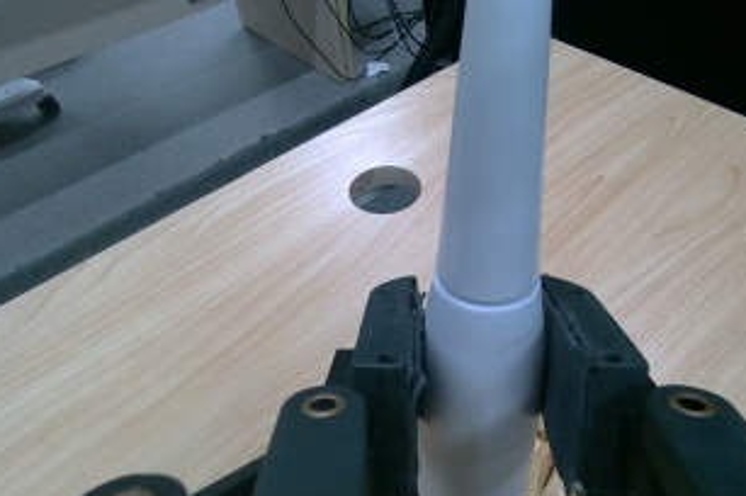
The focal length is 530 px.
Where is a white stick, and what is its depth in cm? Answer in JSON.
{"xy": [484, 322], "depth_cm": 8.7}
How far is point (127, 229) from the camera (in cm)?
119.1
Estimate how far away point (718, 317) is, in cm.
28.3
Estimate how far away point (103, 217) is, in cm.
122.1
